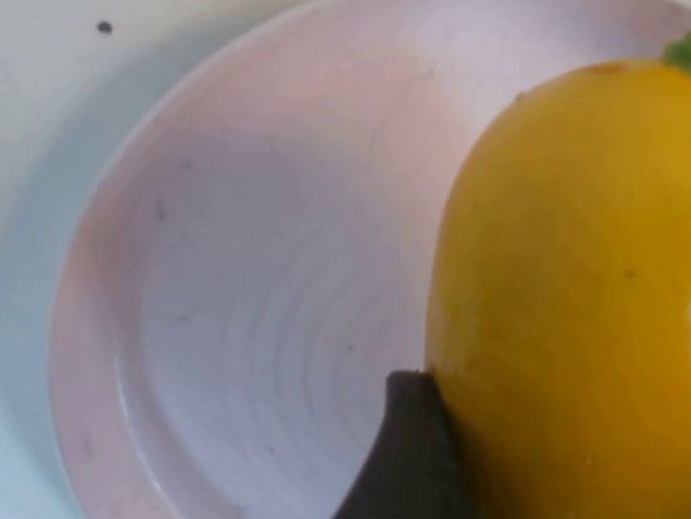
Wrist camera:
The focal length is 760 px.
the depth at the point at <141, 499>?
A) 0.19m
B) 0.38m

A

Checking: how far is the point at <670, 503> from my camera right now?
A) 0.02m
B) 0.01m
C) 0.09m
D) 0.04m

C

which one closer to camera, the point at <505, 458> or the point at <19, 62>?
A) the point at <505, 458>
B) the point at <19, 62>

A

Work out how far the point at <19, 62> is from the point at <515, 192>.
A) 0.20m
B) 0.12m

B

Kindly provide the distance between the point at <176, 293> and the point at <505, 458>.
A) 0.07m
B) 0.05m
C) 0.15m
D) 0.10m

D

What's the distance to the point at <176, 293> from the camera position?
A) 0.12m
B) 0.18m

B

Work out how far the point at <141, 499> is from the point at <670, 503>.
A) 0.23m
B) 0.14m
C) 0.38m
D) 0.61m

B

